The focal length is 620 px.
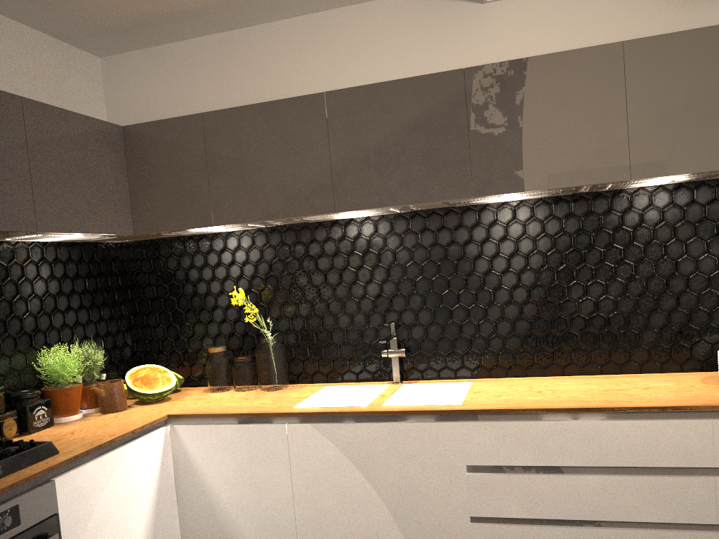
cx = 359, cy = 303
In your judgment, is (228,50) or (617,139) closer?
(617,139)

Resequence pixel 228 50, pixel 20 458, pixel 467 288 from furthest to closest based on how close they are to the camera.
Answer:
1. pixel 228 50
2. pixel 467 288
3. pixel 20 458

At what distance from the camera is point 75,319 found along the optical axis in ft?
10.1

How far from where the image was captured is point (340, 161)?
2.71 meters

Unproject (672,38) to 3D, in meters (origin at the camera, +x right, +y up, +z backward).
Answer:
(1.17, 0.99, -2.32)

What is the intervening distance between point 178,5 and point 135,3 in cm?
19

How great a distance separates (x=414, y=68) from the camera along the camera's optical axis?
9.66ft

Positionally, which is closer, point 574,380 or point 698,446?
point 698,446

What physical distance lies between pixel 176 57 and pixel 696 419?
2955 millimetres

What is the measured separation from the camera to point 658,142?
2359 mm

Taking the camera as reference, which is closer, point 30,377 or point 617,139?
point 617,139

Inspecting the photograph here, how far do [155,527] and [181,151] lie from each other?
169 cm

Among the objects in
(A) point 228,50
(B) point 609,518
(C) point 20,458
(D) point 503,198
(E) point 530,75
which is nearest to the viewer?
(C) point 20,458

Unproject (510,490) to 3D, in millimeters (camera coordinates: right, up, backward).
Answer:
(575, -715, -2372)

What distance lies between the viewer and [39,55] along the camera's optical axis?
2.98 metres

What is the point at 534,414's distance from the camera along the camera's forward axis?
7.70 feet

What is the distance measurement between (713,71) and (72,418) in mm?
2978

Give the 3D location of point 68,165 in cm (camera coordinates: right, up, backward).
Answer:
(-123, 59, -263)

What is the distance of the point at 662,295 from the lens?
2713 mm

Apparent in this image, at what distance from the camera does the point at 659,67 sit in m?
2.34

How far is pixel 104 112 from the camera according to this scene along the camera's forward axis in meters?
3.42

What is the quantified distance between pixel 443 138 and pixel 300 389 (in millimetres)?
1372

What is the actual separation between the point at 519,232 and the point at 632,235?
484 mm
